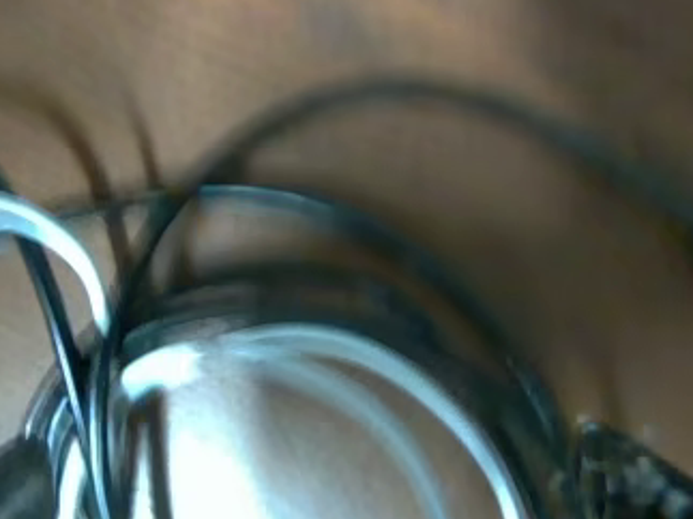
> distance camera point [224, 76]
roughly 0.162m
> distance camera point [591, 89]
roughly 0.163m
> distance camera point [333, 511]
roughly 0.155m
